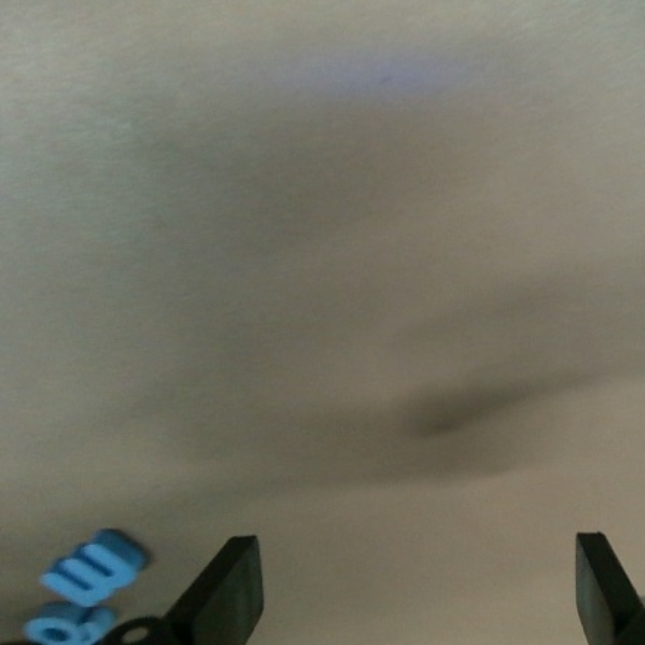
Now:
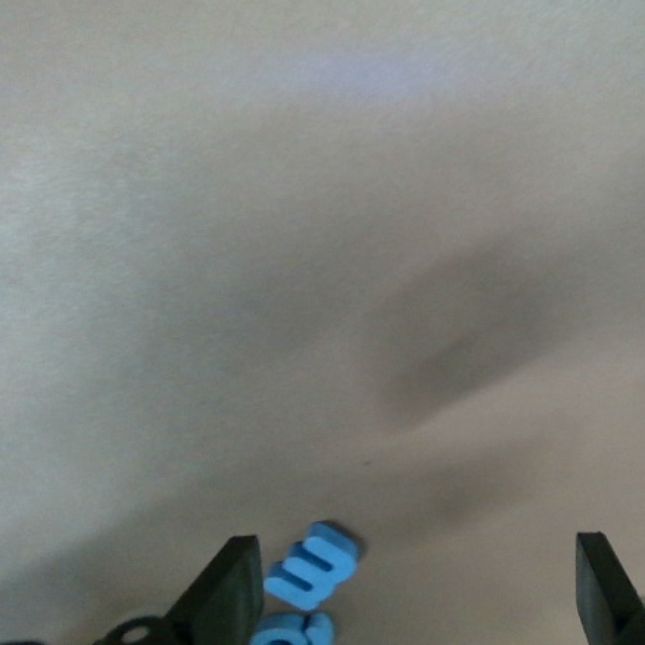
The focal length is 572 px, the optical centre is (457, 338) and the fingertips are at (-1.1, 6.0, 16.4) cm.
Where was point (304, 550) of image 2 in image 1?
[88, 553]
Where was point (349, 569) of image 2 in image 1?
[128, 576]
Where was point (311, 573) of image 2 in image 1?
[90, 575]
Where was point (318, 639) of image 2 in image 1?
[95, 632]
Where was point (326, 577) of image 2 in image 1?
[104, 581]
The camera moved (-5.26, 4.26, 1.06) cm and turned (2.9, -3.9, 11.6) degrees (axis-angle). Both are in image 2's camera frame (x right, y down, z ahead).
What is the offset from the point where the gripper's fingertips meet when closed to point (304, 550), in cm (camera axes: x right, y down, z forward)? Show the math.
In image 1: (88, 553)
Lens distortion: small
With the camera's turn undone = (88, 553) rotated by (-2.9, 3.9, -11.6) degrees = (185, 643)
Parallax in x = 185 - 304 = -119 px
Pixels from centre = 185 - 457 = -272 px
Depth = (focal length × move right - pixels from centre × move ahead) / parallax = (572 × (-5.26) - (-272) × 1.06) / (-119) = (-3008.72 - (-288.32)) / (-119) = -2720.4 / (-119) = 22.9 cm
Right of the camera = (x - centre x) × depth / focal length = (304 - 457) × 22.9 / 572 = -6.1 cm
Down from the camera = (y - centre y) × depth / focal length = (550 - 338) × 22.9 / 572 = 8.5 cm
Offset = (right, down, depth) - fingertips = (-6.1, 8.5, 22.9) - (-1.1, 6.0, 16.4) = (-5.0, 2.5, 6.5) cm
Between the fingers? no
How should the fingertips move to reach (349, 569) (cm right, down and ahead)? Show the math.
In image 1: (128, 576)
Lens distortion: small
With the camera's turn undone = (128, 576) rotated by (-2.9, 3.9, -11.6) degrees = (226, 660)
Parallax in x = 226 - 349 = -123 px
Pixels from centre = 226 - 457 = -231 px
Depth = (focal length × move right - pixels from centre × move ahead) / parallax = (572 × (-5.26) - (-231) × 1.06) / (-123) = (-3008.72 - (-244.86)) / (-123) = -2763.86 / (-123) = 22.5 cm
Right of the camera = (x - centre x) × depth / focal length = (349 - 457) × 22.5 / 572 = -4.2 cm
Down from the camera = (y - centre y) × depth / focal length = (569 - 338) × 22.5 / 572 = 9.1 cm
Offset = (right, down, depth) - fingertips = (-4.2, 9.1, 22.5) - (-1.1, 6.0, 16.4) = (-3.1, 3.1, 6.1) cm
Between the fingers? no
